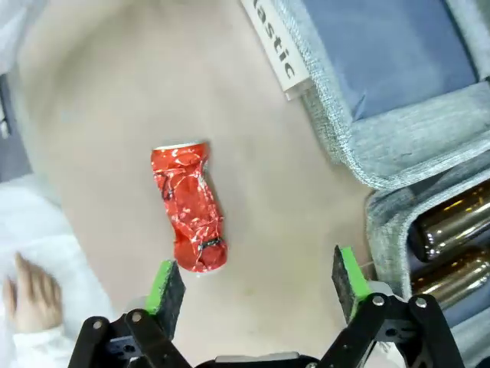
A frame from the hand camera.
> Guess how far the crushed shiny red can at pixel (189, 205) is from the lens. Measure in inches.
Depth: 9.4 inches.
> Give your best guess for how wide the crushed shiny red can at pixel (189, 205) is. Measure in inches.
Approximately 1.9 inches.
